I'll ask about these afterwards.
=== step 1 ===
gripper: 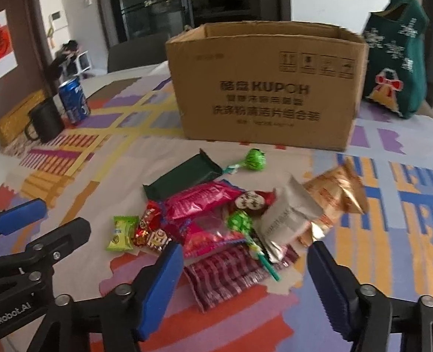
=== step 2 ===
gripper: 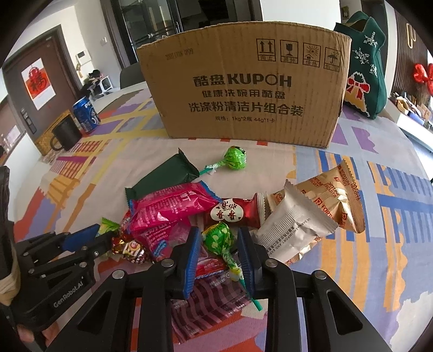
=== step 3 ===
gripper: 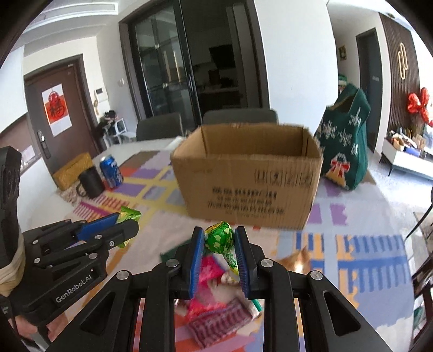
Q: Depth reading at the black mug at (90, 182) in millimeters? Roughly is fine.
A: 456 millimeters.
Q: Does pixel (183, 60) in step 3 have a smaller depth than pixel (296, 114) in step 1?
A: Nope.
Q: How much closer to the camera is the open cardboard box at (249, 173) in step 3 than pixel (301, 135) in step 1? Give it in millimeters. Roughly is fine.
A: 45 millimeters.
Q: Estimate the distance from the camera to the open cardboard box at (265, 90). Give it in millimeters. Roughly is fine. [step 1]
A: 244 millimeters.
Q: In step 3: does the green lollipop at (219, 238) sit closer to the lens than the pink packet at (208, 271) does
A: Yep.
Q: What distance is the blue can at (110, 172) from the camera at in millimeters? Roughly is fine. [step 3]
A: 474 millimeters.
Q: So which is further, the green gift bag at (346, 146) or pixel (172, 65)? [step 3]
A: Pixel (172, 65).
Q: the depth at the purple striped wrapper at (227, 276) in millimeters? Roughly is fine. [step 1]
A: 172 millimeters.
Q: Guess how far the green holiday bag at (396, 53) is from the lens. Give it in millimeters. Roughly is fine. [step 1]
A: 258 millimeters.
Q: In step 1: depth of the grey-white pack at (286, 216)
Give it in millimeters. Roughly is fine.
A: 168 millimeters.
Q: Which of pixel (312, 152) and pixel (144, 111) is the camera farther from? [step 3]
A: Pixel (144, 111).
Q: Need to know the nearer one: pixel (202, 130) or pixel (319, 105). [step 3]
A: Pixel (202, 130).
